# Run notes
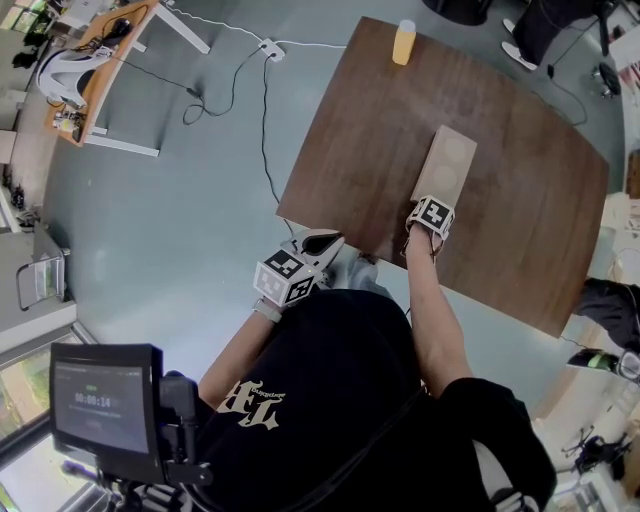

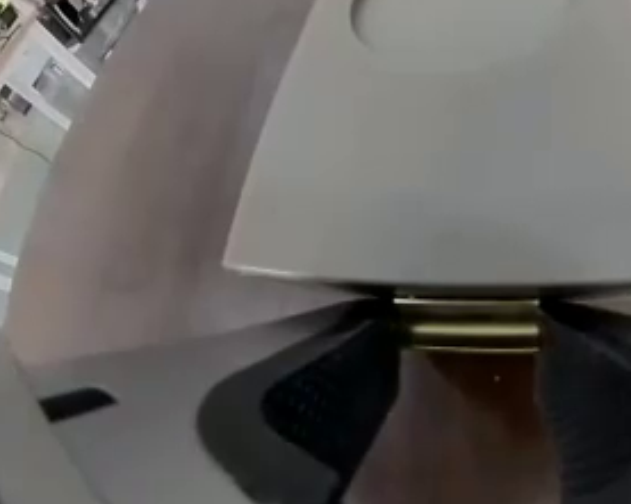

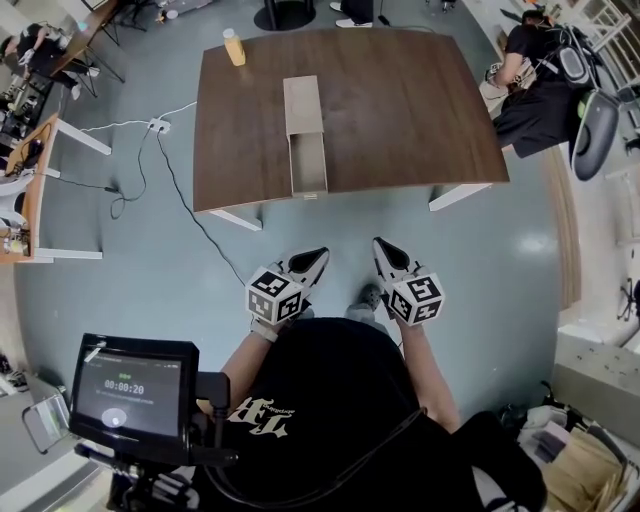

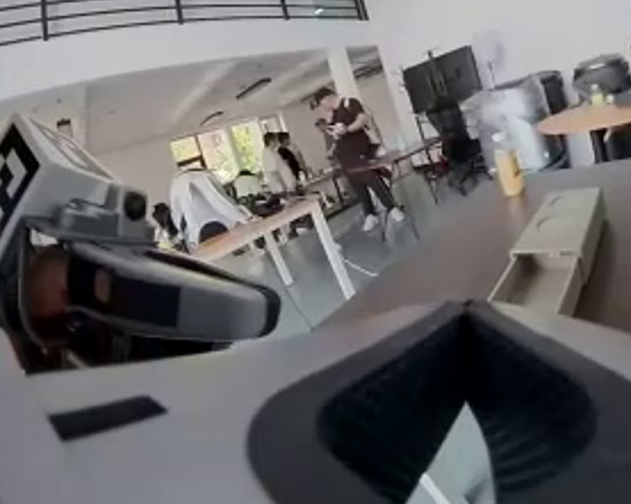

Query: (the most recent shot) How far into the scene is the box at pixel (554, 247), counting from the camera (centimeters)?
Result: Maybe 43.6 cm.
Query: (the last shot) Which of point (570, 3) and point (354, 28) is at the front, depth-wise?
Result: I'd say point (570, 3).
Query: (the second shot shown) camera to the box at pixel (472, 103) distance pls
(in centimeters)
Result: Approximately 7.7 cm.
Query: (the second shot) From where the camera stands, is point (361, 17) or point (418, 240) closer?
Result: Pretty sure it's point (418, 240).
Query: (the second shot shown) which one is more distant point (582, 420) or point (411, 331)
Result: The farther one is point (411, 331).
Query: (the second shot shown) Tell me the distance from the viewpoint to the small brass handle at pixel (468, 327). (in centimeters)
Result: 9.6 cm or so.
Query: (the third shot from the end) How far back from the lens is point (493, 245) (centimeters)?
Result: That's 6.7 cm.
